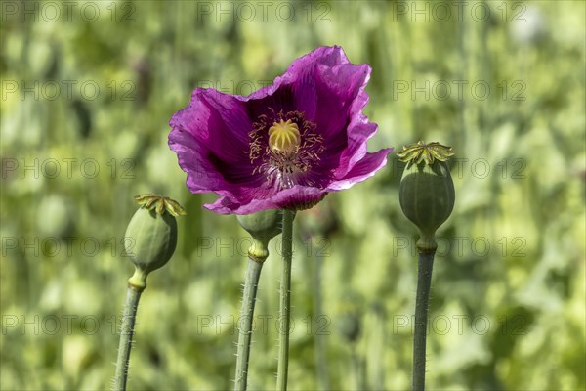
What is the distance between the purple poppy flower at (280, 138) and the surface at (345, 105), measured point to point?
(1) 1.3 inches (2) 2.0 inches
1
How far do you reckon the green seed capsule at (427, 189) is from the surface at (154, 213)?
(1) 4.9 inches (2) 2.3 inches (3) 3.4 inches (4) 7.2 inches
1
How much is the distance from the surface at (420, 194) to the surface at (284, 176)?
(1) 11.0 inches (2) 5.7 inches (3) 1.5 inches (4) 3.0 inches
4
